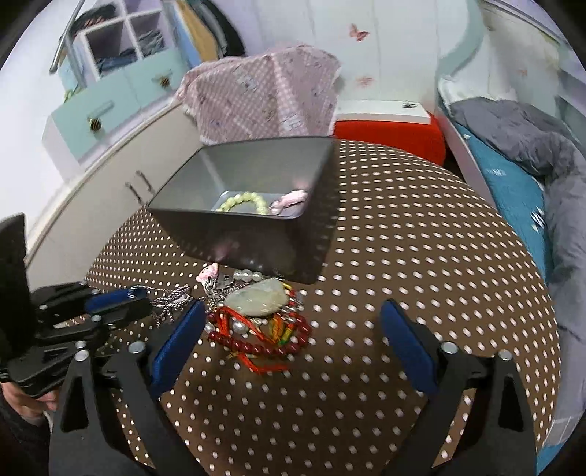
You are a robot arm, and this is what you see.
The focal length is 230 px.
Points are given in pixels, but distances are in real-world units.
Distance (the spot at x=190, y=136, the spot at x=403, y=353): 109.9 centimetres
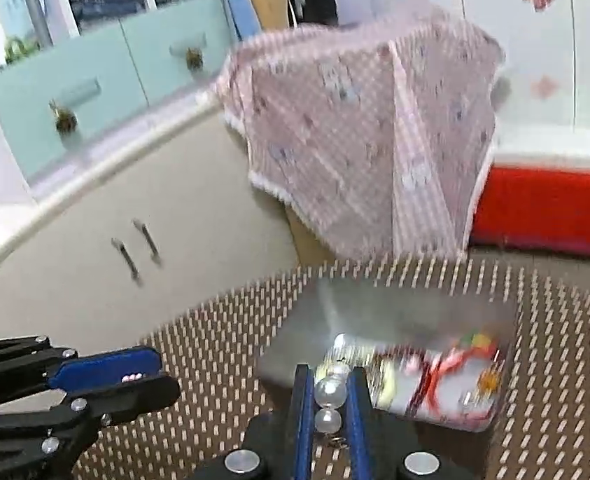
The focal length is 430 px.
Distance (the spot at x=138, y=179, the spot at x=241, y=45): 48.5 centimetres
